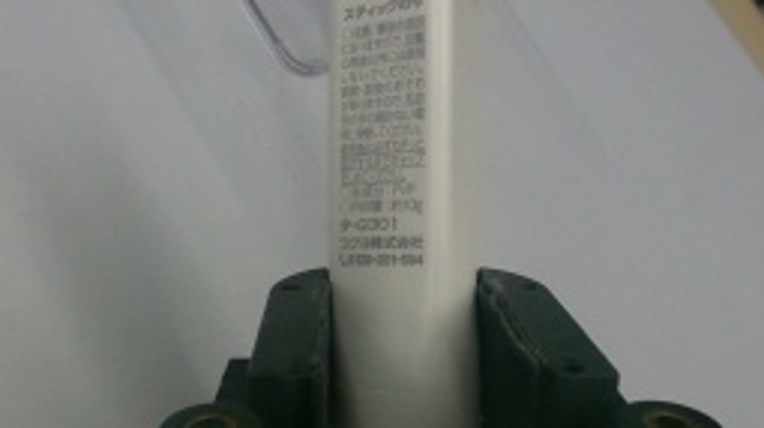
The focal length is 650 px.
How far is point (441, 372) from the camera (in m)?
0.083
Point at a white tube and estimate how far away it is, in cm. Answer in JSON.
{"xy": [393, 211], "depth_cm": 8.1}
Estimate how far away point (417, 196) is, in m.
0.080
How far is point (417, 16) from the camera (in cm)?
8.0
